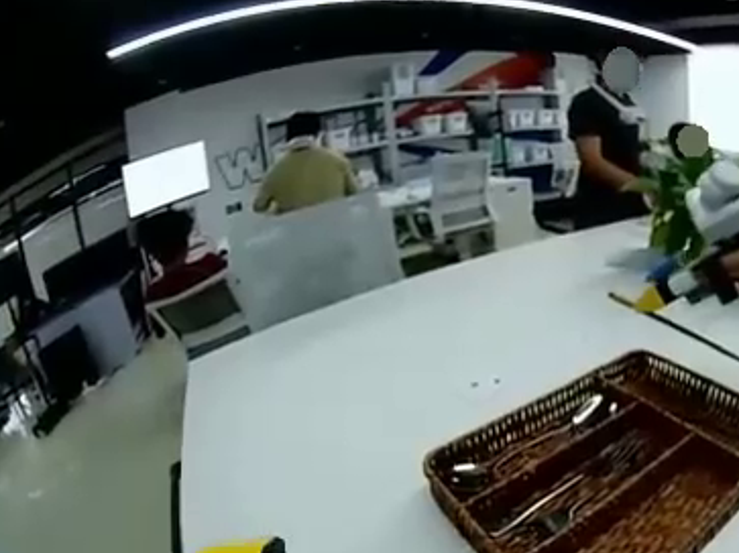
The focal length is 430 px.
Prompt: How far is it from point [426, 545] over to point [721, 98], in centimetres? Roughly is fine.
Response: 602 cm.

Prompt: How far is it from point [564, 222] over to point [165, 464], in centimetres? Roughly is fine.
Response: 240 cm.

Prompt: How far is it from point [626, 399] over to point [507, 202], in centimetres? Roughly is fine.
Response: 276 cm.

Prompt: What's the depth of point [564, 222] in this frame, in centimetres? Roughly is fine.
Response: 170 cm.

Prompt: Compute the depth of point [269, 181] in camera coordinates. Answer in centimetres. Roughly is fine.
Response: 239 cm.

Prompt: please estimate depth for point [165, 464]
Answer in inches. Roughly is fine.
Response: 82 in.

